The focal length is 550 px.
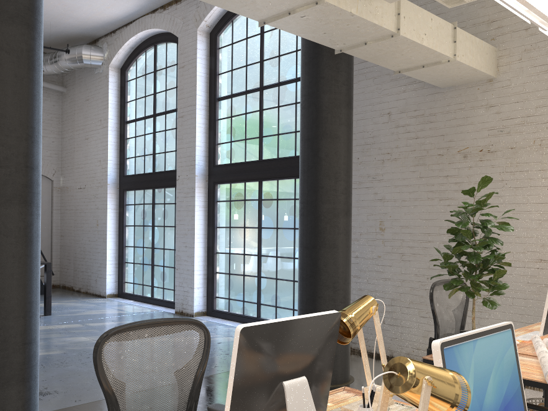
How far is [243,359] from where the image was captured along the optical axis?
167 centimetres

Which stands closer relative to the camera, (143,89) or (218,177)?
(218,177)

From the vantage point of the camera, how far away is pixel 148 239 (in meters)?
10.7

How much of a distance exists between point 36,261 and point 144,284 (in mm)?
7542

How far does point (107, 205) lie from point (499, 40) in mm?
8199

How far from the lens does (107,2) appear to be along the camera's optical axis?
986cm

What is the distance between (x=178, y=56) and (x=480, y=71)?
5728mm

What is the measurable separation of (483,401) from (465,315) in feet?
9.99

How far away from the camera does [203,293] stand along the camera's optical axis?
9144 millimetres

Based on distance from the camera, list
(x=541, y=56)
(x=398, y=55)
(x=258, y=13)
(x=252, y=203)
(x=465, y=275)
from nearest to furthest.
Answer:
(x=465, y=275), (x=258, y=13), (x=398, y=55), (x=541, y=56), (x=252, y=203)

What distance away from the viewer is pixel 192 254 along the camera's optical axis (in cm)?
907

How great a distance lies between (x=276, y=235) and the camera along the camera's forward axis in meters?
8.10

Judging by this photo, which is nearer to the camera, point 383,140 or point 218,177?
point 383,140

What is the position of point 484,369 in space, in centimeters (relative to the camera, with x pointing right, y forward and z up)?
(62, 161, -48)

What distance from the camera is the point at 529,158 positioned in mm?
5231

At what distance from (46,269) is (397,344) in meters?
5.86

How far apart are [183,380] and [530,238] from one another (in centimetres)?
393

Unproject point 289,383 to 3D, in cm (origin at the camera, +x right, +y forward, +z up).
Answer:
(5, 179, -59)

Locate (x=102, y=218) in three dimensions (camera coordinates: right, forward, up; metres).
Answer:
(-3.56, 11.38, -0.27)

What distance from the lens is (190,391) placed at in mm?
2546

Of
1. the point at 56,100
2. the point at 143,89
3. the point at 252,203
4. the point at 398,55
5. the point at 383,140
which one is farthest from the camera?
the point at 56,100

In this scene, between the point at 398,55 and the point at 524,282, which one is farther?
the point at 524,282

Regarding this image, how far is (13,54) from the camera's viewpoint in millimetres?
3215
